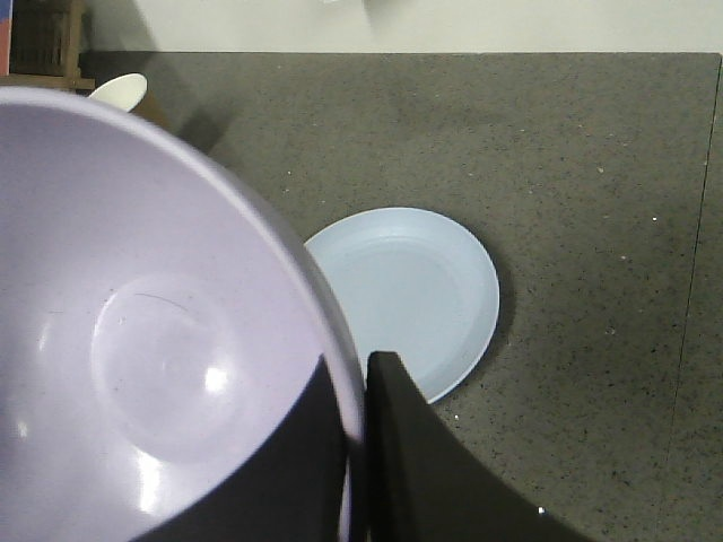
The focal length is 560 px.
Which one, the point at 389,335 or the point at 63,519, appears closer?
the point at 63,519

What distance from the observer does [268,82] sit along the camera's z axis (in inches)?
32.71

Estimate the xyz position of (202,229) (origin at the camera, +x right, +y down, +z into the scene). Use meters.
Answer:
(-0.039, -0.008, 0.133)

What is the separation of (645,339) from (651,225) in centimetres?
11.8

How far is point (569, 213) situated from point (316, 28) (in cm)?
48.1

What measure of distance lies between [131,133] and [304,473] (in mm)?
77

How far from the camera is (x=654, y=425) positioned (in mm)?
411

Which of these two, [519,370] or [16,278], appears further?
[519,370]

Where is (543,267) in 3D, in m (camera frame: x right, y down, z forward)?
(0.161, 0.005, 0.512)

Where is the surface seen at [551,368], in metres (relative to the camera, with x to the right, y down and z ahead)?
(0.149, 0.087, 0.455)

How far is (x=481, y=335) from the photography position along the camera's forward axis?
46.4 cm

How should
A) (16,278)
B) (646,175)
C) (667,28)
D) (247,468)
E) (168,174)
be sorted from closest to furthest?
(247,468)
(168,174)
(16,278)
(646,175)
(667,28)

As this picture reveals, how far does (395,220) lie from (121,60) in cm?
72.9

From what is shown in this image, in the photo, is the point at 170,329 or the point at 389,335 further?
the point at 389,335

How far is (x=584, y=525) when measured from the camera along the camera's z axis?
387 mm

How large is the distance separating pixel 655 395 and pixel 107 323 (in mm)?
401

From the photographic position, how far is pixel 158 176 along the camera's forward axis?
0.410 feet

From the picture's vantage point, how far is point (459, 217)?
1.887 ft

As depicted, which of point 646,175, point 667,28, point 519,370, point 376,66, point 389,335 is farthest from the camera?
point 376,66

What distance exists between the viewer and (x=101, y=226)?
141mm

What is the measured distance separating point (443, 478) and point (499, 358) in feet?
1.364

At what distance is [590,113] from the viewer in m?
0.612

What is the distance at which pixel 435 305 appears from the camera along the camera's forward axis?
51.1cm
